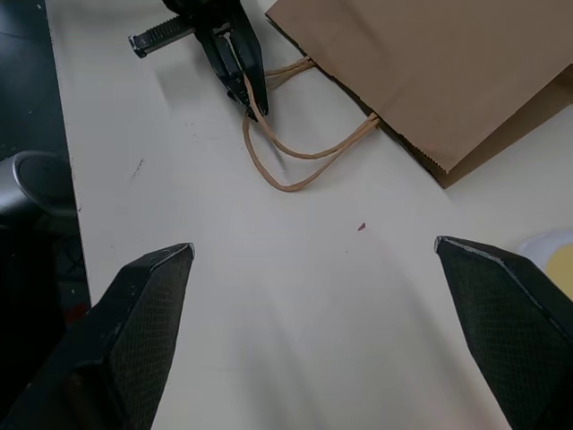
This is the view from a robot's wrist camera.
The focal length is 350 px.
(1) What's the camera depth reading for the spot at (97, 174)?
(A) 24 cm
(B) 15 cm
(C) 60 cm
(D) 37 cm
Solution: (A)
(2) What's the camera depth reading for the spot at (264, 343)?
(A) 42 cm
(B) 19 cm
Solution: (B)
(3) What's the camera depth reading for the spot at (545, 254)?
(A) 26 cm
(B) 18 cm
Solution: (B)
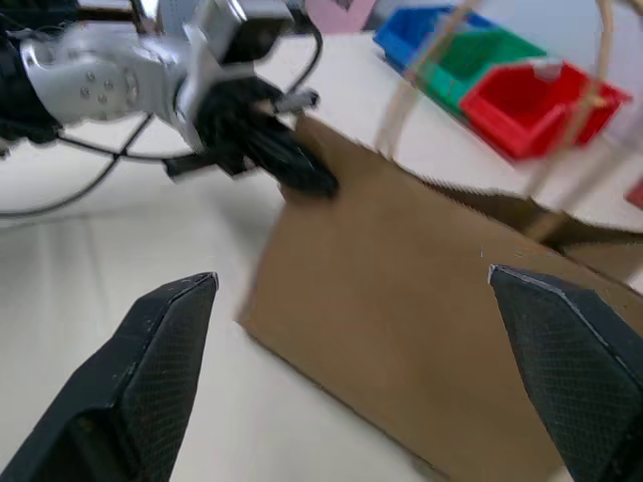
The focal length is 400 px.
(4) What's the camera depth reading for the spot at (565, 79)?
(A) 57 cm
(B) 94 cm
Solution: (A)
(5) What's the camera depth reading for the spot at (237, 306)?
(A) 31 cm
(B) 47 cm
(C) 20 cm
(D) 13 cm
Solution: (A)
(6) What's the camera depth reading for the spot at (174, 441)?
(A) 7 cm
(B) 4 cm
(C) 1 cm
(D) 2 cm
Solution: (A)
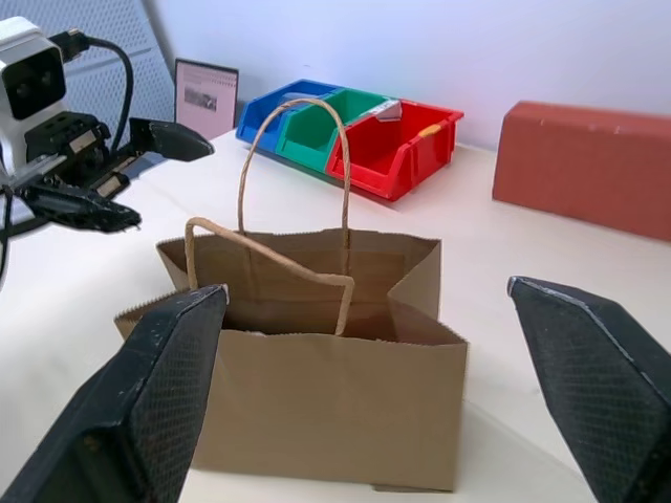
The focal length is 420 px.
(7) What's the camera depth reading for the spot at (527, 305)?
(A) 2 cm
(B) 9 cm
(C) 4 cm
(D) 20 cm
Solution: (B)
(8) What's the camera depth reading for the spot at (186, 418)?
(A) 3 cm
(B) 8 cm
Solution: (B)
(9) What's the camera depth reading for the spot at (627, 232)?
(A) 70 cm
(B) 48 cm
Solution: (B)
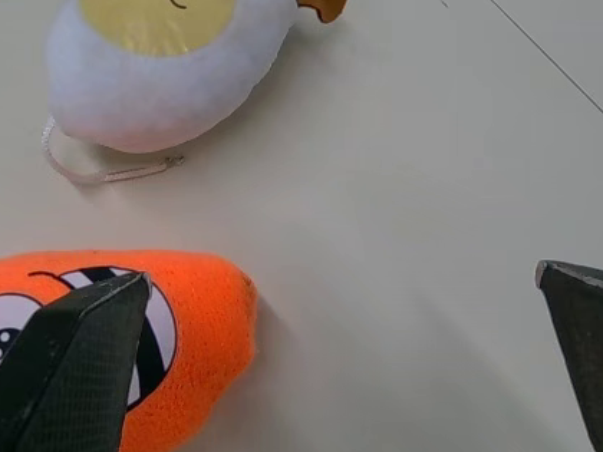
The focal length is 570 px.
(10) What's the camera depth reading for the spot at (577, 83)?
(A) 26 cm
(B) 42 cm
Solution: (A)
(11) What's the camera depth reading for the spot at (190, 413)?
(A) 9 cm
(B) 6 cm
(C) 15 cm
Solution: (C)
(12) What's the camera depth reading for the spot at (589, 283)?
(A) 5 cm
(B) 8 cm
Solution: (B)
